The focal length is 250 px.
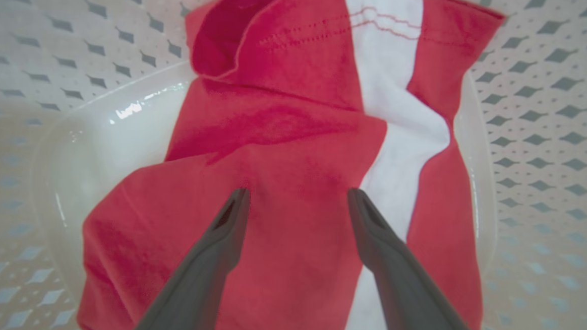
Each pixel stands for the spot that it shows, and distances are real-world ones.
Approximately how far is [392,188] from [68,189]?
0.558 ft

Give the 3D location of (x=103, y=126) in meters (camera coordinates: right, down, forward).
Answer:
(-0.099, -0.020, 0.131)

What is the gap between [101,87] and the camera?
0.123m

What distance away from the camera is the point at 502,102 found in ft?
0.322

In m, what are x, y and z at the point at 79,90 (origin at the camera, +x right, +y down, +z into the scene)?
(-0.104, -0.036, 0.120)

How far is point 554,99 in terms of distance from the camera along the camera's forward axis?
79 mm

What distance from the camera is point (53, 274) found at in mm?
135

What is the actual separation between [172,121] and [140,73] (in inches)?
1.09

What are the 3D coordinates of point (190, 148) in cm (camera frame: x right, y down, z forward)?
(-4.9, -0.8, 12.1)

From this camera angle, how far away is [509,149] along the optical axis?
0.333 feet

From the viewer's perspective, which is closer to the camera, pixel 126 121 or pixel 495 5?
pixel 495 5

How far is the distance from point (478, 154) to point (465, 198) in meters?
0.025

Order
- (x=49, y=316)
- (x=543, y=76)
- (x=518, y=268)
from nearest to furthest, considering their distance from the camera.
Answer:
(x=543, y=76) < (x=518, y=268) < (x=49, y=316)

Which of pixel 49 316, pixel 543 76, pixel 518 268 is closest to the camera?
pixel 543 76

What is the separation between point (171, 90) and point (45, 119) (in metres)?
0.062

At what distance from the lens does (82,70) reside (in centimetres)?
11.3

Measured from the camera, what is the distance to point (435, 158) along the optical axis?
0.124 metres

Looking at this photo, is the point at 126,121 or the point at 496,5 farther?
the point at 126,121

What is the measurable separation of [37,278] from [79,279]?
0.019 metres

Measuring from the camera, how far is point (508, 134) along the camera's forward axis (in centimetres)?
10.1

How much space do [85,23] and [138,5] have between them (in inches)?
0.82

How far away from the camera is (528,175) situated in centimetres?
9.8
